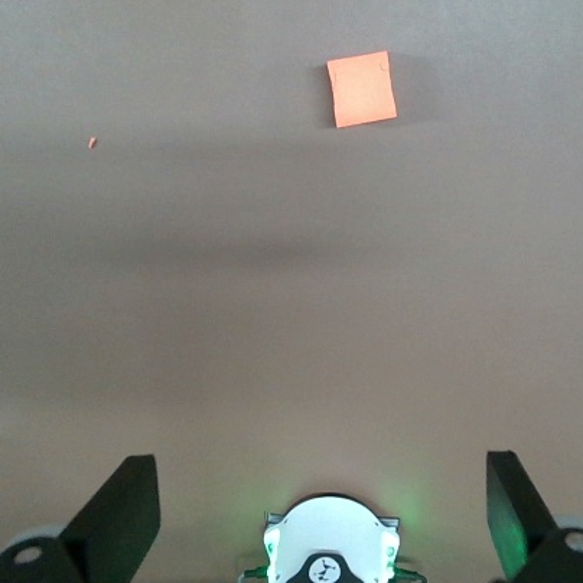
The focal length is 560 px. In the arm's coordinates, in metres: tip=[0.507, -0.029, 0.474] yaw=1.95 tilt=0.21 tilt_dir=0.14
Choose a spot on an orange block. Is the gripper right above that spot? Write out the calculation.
Orange block: pixel (364, 90)
Where the gripper would land: (367, 173)
Gap right in the picture ≈ 0.000 m
Gap up in the picture ≈ 0.092 m
Picture right, in the arm's axes = (cos(yaw), sin(yaw)) = (cos(1.95), sin(1.95)) = (-0.370, 0.929)
Picture up, in the arm's axes = (-sin(yaw), cos(yaw)) = (-0.929, -0.370)
Move = gap right × picture right + gap up × picture up = 0.000 × (-0.370, 0.929) + 0.092 × (-0.929, -0.370) = (-0.085, -0.034) m
Goal = tip + move = (0.507, -0.029) + (-0.085, -0.034) = (0.422, -0.063) m
Distance to move = √((-0.085)² + (-0.034)²) = 0.092 m
Lined up (within 0.02 m)? 0.092 ≥ 0.02, so no
